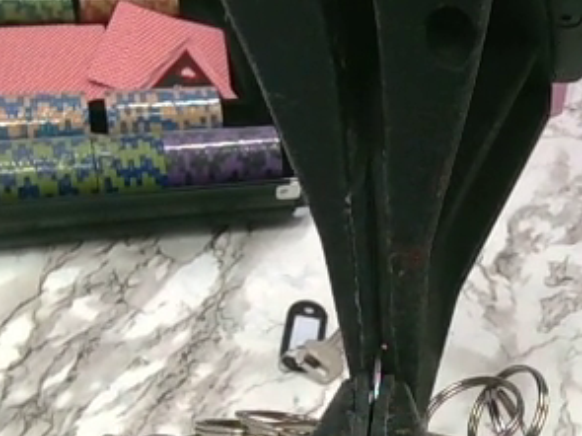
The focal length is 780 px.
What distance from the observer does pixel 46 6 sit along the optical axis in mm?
574

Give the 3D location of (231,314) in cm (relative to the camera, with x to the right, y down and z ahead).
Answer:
(-3.1, 5.3, 42.6)

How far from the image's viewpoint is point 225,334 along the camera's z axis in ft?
1.36

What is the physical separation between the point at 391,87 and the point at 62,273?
0.35 meters

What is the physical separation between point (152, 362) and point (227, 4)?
301 mm

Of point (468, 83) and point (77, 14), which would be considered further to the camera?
point (77, 14)

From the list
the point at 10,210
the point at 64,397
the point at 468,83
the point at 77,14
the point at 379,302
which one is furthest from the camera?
the point at 77,14

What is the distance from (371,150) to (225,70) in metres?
0.45

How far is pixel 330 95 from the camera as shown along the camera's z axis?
0.13 metres

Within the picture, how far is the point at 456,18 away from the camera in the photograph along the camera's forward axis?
116 millimetres

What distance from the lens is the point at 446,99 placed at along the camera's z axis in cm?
12.1

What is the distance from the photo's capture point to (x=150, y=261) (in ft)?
1.48

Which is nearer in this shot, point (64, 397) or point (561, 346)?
point (64, 397)

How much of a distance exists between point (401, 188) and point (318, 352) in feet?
0.94

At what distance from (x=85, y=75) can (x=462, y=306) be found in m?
0.28

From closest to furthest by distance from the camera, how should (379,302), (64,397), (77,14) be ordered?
1. (379,302)
2. (64,397)
3. (77,14)

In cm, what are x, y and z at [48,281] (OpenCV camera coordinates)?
(-12.8, 3.5, 43.4)

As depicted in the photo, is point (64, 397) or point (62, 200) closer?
point (64, 397)

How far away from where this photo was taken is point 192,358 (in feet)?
1.32

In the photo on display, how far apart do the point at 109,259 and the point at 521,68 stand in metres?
0.34

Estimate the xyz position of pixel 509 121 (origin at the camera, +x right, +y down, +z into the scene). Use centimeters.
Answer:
(4.8, -2.1, 16.7)

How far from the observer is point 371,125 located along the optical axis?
132mm

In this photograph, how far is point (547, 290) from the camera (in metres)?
0.46
